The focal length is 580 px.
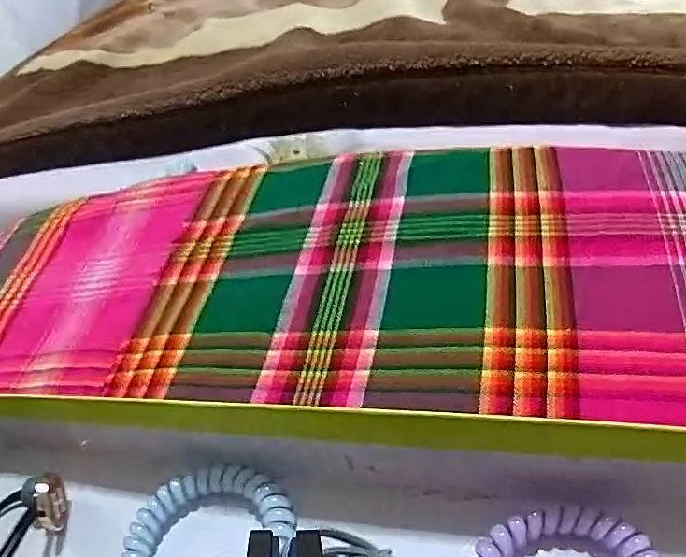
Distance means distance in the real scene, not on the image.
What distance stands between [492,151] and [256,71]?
0.817 ft

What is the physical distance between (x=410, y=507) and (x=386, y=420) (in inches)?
1.08

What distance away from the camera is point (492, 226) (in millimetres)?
222

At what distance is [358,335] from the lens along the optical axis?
0.200 m

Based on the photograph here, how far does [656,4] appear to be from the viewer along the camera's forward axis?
21.87 inches

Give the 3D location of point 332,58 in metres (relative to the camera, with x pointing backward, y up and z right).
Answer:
(-0.413, 0.167, -0.004)

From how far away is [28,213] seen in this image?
0.472m

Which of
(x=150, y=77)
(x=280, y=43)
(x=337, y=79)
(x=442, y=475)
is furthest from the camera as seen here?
(x=150, y=77)

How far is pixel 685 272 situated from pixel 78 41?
876mm

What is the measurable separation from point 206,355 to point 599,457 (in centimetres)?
14.5

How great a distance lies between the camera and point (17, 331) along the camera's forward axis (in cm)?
26.5

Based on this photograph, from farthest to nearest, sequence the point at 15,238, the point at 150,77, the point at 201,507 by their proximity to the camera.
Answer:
the point at 150,77 > the point at 15,238 > the point at 201,507

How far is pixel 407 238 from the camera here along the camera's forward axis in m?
0.229

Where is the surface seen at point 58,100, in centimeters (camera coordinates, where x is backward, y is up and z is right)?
(-61.0, 23.0, -32.7)

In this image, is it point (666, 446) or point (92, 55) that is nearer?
point (666, 446)

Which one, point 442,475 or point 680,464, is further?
point 442,475

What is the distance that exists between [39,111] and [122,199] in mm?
385

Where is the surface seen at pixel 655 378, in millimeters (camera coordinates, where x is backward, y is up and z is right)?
(-157, -25, 97)

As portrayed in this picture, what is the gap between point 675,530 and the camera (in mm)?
118

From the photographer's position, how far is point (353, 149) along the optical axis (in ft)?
1.265

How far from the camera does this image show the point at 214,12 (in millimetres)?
767

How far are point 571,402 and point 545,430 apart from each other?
0.135ft

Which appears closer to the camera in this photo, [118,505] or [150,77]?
[118,505]
